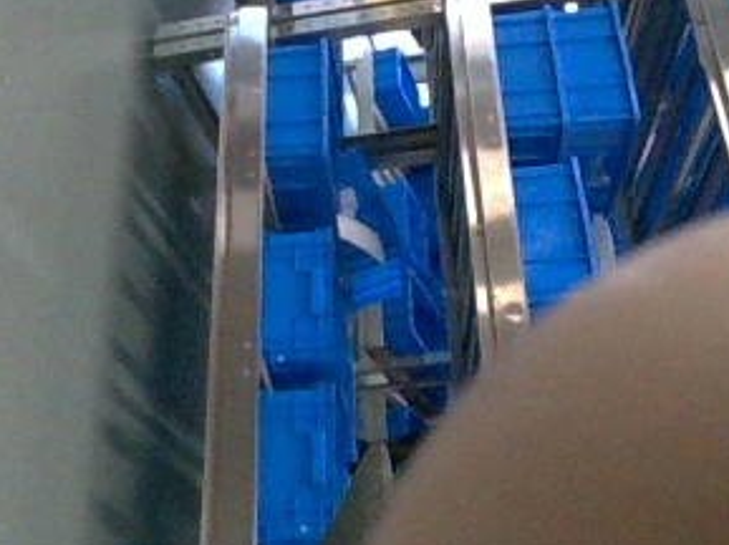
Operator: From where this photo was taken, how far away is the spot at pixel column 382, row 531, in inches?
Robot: 3.1 in or so.
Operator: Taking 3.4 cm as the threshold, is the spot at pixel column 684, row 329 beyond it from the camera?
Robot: Yes
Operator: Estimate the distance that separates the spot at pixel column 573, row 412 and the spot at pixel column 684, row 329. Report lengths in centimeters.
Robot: Around 0.9 cm, point to point.
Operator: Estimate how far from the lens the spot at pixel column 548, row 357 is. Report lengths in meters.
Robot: The camera is 0.073 m from the spot at pixel column 548, row 357.
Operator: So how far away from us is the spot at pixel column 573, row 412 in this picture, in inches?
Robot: 2.7 in.
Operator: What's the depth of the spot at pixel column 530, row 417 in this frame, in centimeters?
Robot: Around 7.0 cm.
